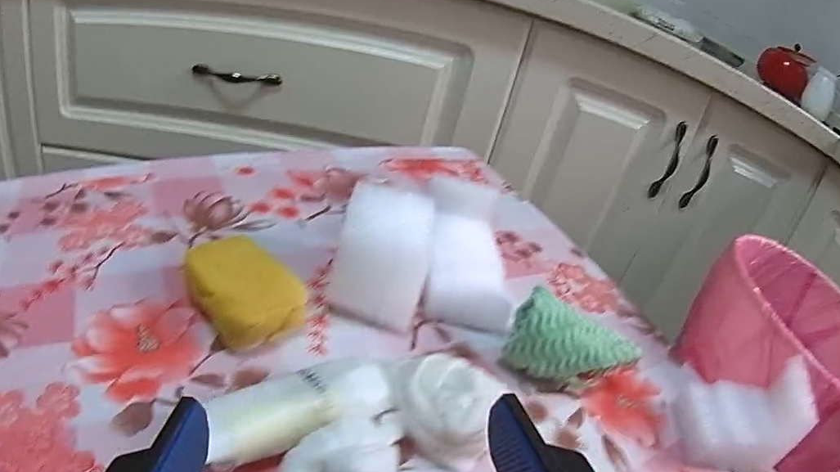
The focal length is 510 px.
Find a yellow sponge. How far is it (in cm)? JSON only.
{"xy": [244, 293], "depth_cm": 25.9}
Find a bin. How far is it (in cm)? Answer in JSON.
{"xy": [754, 305], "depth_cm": 28.3}
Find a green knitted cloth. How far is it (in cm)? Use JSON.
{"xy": [567, 341], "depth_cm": 26.1}
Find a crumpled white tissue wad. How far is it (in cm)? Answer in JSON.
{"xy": [447, 394], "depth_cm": 22.0}
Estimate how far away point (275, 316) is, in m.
0.256
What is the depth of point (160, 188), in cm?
37.8
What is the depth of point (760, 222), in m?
0.653
